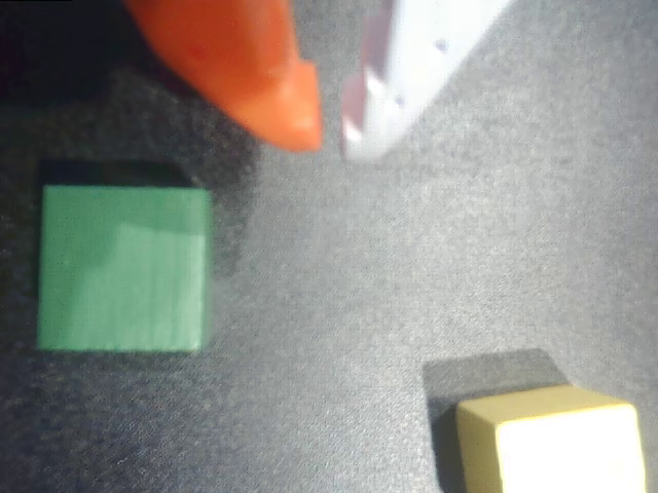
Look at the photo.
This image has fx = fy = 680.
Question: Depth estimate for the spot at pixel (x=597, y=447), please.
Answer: Estimated at 5.2 inches.

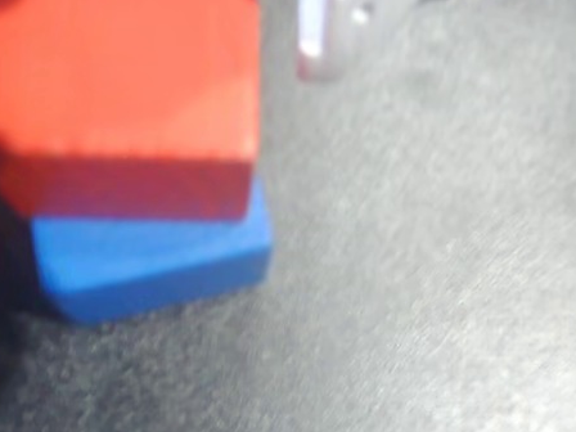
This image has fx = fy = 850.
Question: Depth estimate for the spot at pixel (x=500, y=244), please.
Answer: Estimated at 5.9 inches.

